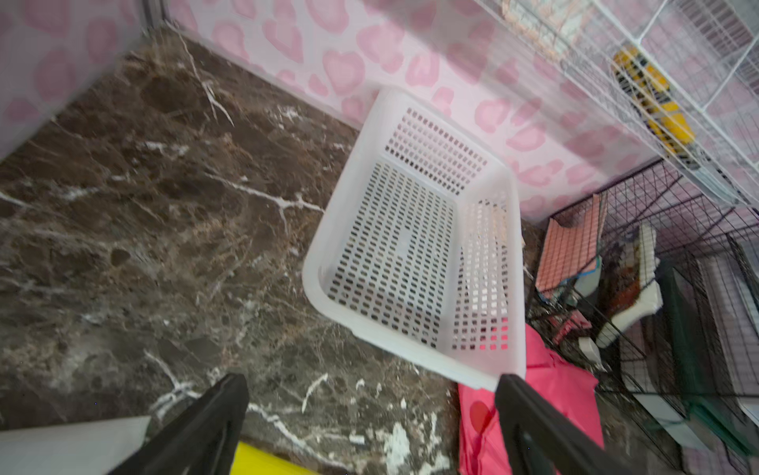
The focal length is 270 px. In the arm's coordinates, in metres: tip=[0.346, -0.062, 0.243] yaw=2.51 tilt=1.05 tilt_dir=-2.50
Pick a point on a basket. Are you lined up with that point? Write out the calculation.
Basket: at (412, 266)
Going straight down, the gripper lands at: (270, 391)
Offset right in the image ≈ 0.179 m
Offset up in the image ≈ 0.159 m
Image right, in the arm's axes = (cos(yaw), sin(yaw)) = (cos(2.51), sin(2.51)) = (-0.807, 0.590)
Image up, in the arm's axes = (-sin(yaw), cos(yaw)) = (-0.590, -0.807)
Move = offset right * image right + offset up * image up = 0.179 * (-0.807, 0.590) + 0.159 * (-0.590, -0.807) = (-0.238, -0.023) m
Goal = tip + move = (0.346, -0.062) + (-0.238, -0.023) = (0.108, -0.085) m
Distance to move = sqrt((-0.238)^2 + (-0.023)^2) = 0.239 m
Lined up (within 0.02 m)? 0.239 >= 0.02, so no
